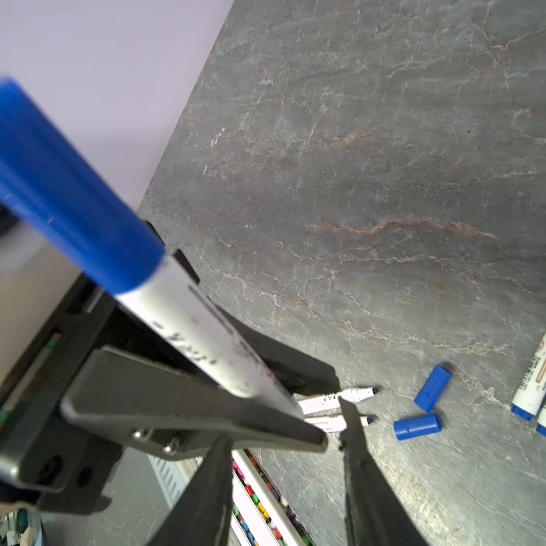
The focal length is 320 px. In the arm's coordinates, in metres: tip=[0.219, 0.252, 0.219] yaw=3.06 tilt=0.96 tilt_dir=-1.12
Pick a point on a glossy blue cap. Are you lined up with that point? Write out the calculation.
Glossy blue cap: pixel (421, 426)
Where the gripper would land if it went straight down: (295, 449)
Offset right in the picture: about -0.011 m (measured parallel to the ground, though from here the point appears right of the landing spot)
Offset up in the picture: about -0.013 m (measured parallel to the ground, though from here the point appears above the landing spot)
Picture right, in the arm's axes = (cos(yaw), sin(yaw)) = (cos(3.06), sin(3.06)) = (-0.997, 0.082)
Picture up, in the arm's axes = (-sin(yaw), cos(yaw)) = (-0.082, -0.997)
Move = offset right * picture right + offset up * picture up = -0.011 * (-0.997, 0.082) + (-0.013) * (-0.082, -0.997) = (0.012, 0.012) m
Goal = tip + move = (0.219, 0.252) + (0.012, 0.012) = (0.231, 0.264) m
Length of the move = sqrt(0.012^2 + 0.012^2) = 0.017 m
Lined up (within 0.02 m)? 0.017 < 0.02, so yes
